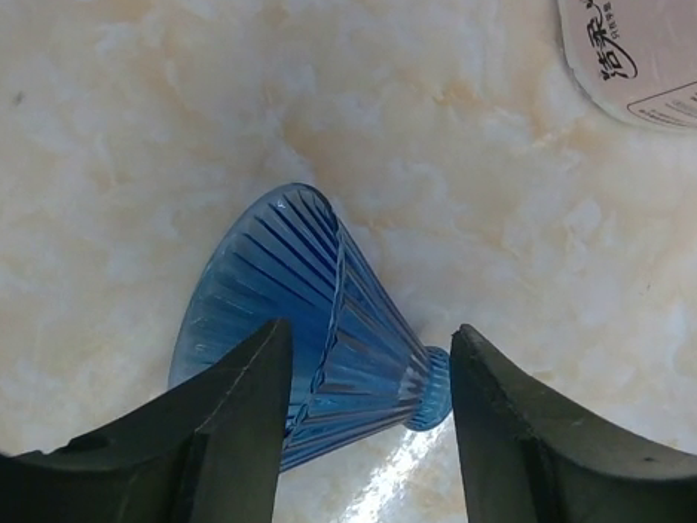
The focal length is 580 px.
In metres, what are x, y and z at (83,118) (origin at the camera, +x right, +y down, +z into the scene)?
(-0.093, -0.050, 0.206)

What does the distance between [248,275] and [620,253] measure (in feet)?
0.51

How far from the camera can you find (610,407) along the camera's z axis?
0.25 meters

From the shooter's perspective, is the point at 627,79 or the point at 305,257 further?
the point at 627,79

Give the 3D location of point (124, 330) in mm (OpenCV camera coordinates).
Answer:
(-82, 25, 213)

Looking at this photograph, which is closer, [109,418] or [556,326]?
[109,418]

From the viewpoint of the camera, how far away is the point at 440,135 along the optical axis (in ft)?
0.74

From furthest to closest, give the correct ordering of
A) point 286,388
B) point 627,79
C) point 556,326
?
1. point 556,326
2. point 627,79
3. point 286,388

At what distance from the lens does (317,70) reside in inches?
8.55

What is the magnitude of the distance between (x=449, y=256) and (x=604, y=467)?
17.2cm

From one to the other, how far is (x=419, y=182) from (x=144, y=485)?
7.22 inches

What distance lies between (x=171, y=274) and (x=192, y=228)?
1.9 centimetres

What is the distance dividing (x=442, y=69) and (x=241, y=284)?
0.372 ft

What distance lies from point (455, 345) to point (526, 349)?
0.11 meters

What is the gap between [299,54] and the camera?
0.22 meters

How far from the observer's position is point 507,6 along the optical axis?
22.7 centimetres

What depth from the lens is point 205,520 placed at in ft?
0.25

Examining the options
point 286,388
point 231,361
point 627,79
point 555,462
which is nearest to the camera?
point 555,462

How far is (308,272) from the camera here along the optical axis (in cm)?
17.4

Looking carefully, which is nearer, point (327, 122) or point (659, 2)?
point (659, 2)

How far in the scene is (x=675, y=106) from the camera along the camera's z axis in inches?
7.94

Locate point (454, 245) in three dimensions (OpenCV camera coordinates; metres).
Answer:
(0.042, -0.006, 0.230)

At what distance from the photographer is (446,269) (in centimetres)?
23.1
